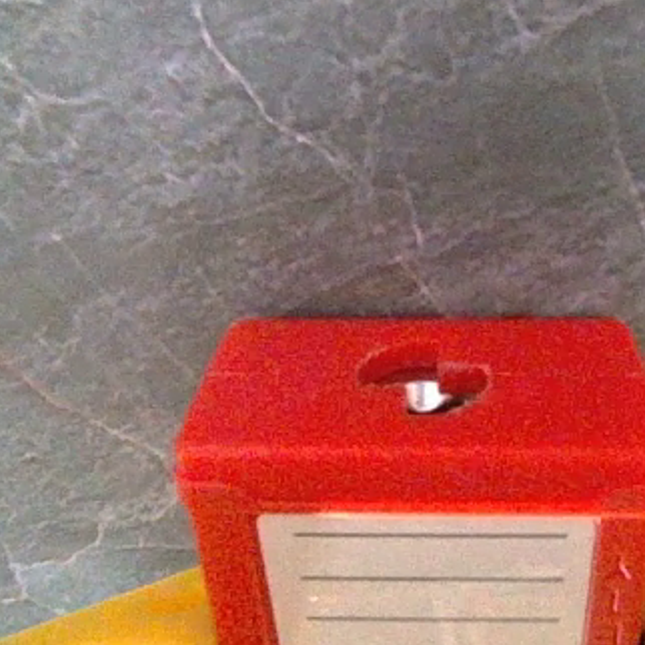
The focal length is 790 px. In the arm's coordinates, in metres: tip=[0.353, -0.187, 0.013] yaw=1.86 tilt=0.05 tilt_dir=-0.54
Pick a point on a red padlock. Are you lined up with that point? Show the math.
Red padlock: pixel (425, 557)
Spot straight below the gripper: (440, 590)
Gap right in the picture ≈ 0.000 m
Gap up in the picture ≈ 0.025 m
Picture right, in the arm's axes = (cos(yaw), sin(yaw)) = (cos(1.86), sin(1.86)) = (-0.285, 0.958)
Picture up, in the arm's axes = (-sin(yaw), cos(yaw)) = (-0.958, -0.285)
Move = gap right × picture right + gap up × picture up = 0.000 × (-0.285, 0.958) + 0.025 × (-0.958, -0.285) = (-0.024, -0.007) m
New position = tip + move = (0.353, -0.187) + (-0.024, -0.007) = (0.329, -0.194) m
Length of the move = √((-0.024)² + (-0.007)²) = 0.025 m
Lined up (within 0.02 m)? 0.025 ≥ 0.02, so no
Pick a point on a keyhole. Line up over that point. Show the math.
Keyhole: pixel (425, 379)
Spot straight below the gripper: (440, 590)
Gap right in the picture ≈ 0.000 m
Gap up in the picture ≈ 0.034 m
Picture right, in the arm's axes = (cos(yaw), sin(yaw)) = (cos(1.86), sin(1.86)) = (-0.285, 0.958)
Picture up, in the arm's axes = (-sin(yaw), cos(yaw)) = (-0.958, -0.285)
Move = gap right × picture right + gap up × picture up = 0.000 × (-0.285, 0.958) + 0.034 × (-0.958, -0.285) = (-0.033, -0.010) m
New position = tip + move = (0.353, -0.187) + (-0.033, -0.010) = (0.320, -0.197) m
Length of the move = √((-0.033)² + (-0.010)²) = 0.034 m
Lined up to begin with (within 0.02 m)? 0.034 ≥ 0.02, so no
